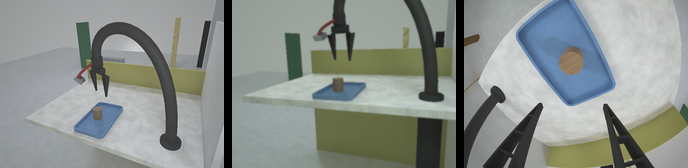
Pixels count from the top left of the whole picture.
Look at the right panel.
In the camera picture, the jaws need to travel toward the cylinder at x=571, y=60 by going up.
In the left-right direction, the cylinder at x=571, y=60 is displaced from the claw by 0.5 centimeters to the left.
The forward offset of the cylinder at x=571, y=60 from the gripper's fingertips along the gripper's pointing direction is 7.6 centimeters.
